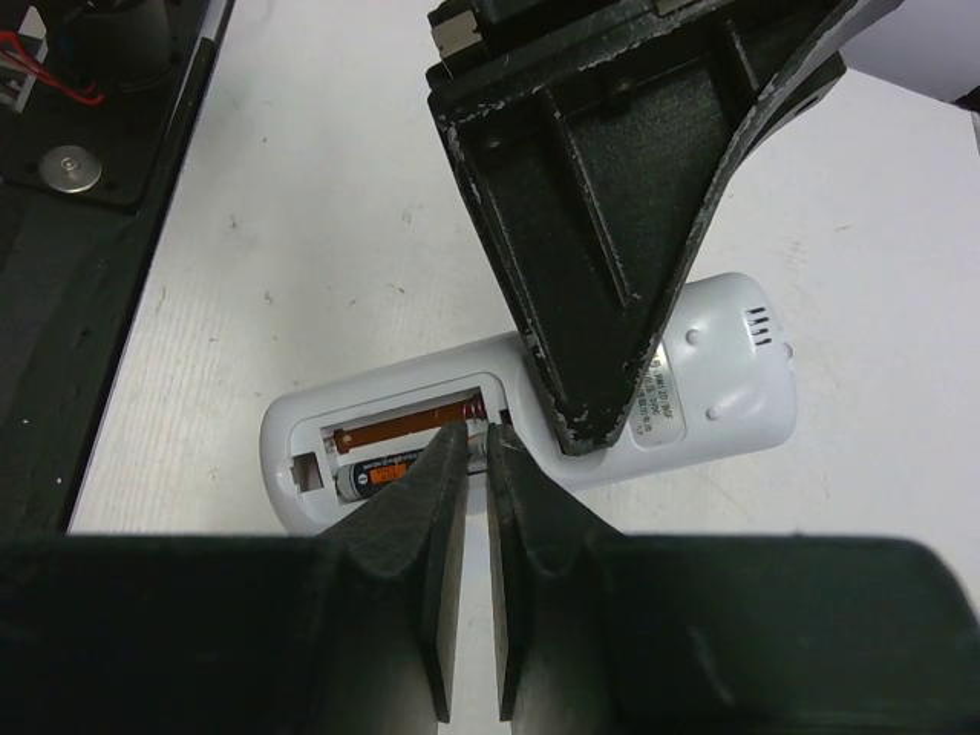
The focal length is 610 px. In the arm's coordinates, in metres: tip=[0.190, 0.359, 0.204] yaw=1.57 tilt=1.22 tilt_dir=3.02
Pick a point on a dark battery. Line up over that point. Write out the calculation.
Dark battery: at (362, 481)
Spot straight below the gripper: (472, 442)
Offset right in the picture ≈ -0.025 m
Offset up in the picture ≈ -0.009 m
Picture right, in the arm's axes = (cos(yaw), sin(yaw)) = (cos(1.57), sin(1.57)) = (0.001, 1.000)
Picture up, in the arm's axes = (-sin(yaw), cos(yaw)) = (-1.000, 0.001)
Move = offset right × picture right + offset up × picture up = -0.025 × (0.001, 1.000) + (-0.009) × (-1.000, 0.001) = (0.009, -0.025) m
Target = tip + move = (0.190, 0.359) + (0.009, -0.025) = (0.199, 0.334) m
Length of the move = √(0.009² + (-0.025)²) = 0.027 m
Lined up before the move (within 0.02 m)? 0.027 ≥ 0.02, so no
